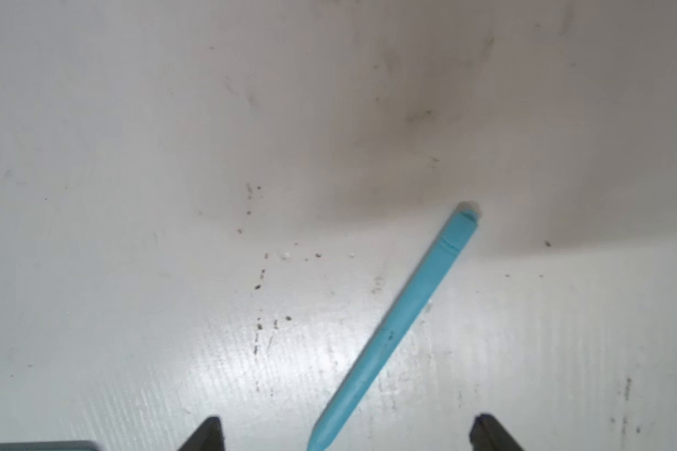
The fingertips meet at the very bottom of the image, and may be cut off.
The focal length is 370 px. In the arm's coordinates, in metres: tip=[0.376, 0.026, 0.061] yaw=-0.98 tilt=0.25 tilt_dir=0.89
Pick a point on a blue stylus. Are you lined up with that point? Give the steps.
Blue stylus: pixel (454, 236)
Where the gripper would land: (349, 344)
Gap right in the image ≈ 0.036 m
Gap up in the image ≈ 0.042 m
Image right, in the arm's axes = (cos(yaw), sin(yaw)) = (cos(-0.98), sin(-0.98)) = (0.557, -0.830)
Image up, in the arm's axes = (-sin(yaw), cos(yaw)) = (0.830, 0.557)
Move = gap right × image right + gap up × image up = 0.036 × (0.557, -0.830) + 0.042 × (0.830, 0.557) = (0.055, -0.006) m
New position = tip + move = (0.376, 0.026) + (0.055, -0.006) = (0.431, 0.020) m
Length of the move = √(0.055² + (-0.006)²) = 0.055 m
Lined up (within 0.02 m)? 0.055 ≥ 0.02, so no
